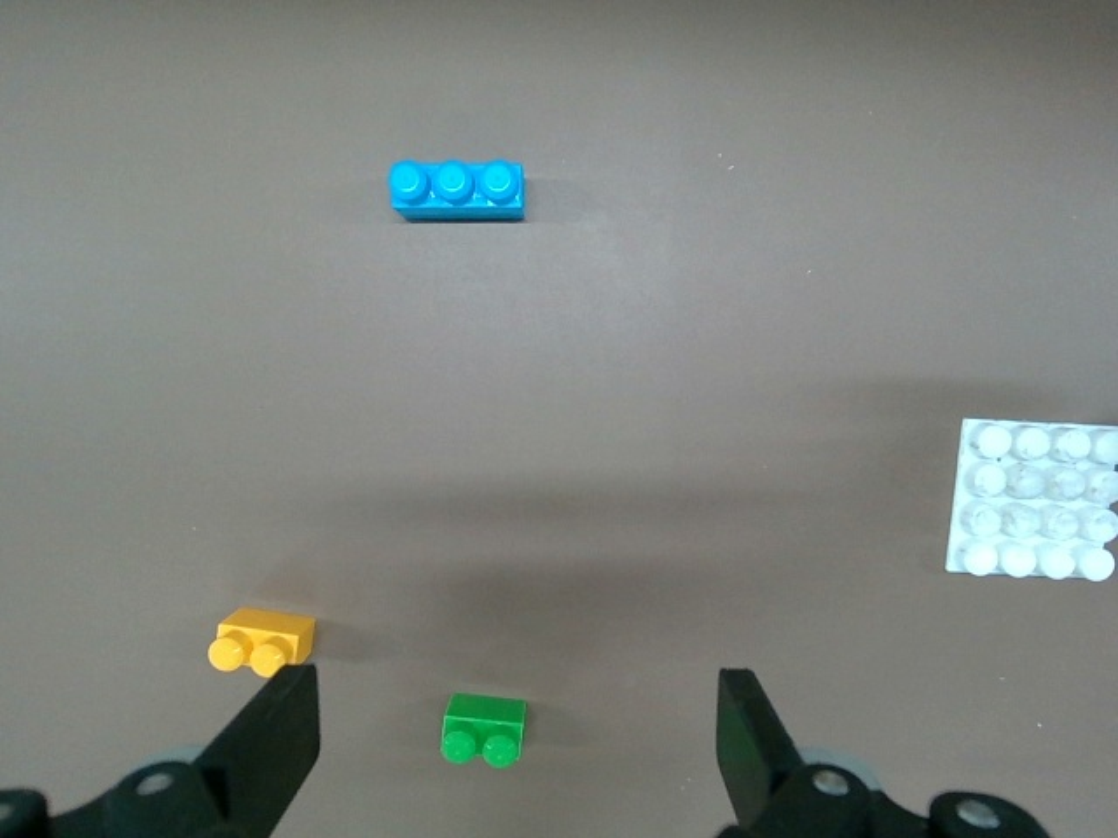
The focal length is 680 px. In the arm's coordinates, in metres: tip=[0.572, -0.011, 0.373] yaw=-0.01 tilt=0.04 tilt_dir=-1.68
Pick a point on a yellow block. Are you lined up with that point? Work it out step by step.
Yellow block: at (257, 638)
Where the gripper would land: (554, 442)
Error right in the picture ≈ -0.231 m
Error up in the picture ≈ -0.141 m
Picture right, in the arm's axes = (cos(yaw), sin(yaw)) = (cos(-0.01), sin(-0.01)) = (1.000, -0.010)
Picture up, in the arm's axes = (-sin(yaw), cos(yaw)) = (0.010, 1.000)
Move = error right × picture right + error up × picture up = -0.231 × (1.000, -0.010) + (-0.141) × (0.010, 1.000) = (-0.232, -0.139) m
Goal = tip + move = (0.572, -0.011) + (-0.232, -0.139) = (0.340, -0.150) m
Distance to move = √((-0.232)² + (-0.139)²) = 0.270 m
Lined up (within 0.02 m)? 0.270 ≥ 0.02, so no
